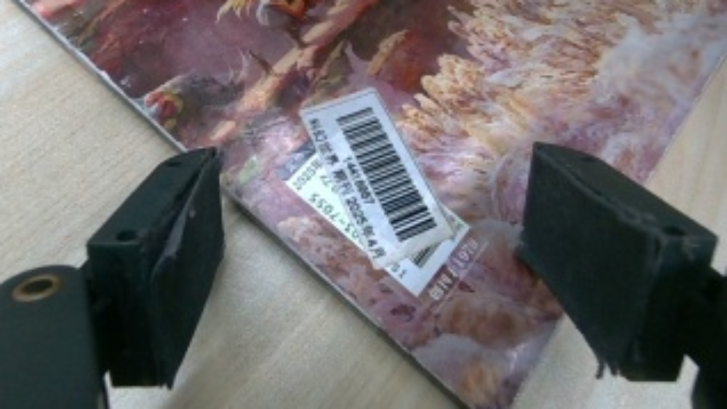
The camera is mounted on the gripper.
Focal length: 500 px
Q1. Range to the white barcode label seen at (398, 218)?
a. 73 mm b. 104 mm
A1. b.

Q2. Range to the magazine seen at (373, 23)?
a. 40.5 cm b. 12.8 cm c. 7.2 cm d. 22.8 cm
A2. b.

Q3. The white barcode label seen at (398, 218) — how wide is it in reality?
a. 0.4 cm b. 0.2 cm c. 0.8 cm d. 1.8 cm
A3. d.

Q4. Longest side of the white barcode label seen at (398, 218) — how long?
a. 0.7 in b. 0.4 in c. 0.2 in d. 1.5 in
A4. d.

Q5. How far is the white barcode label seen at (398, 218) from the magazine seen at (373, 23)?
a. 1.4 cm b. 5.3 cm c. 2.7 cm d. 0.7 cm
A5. b.

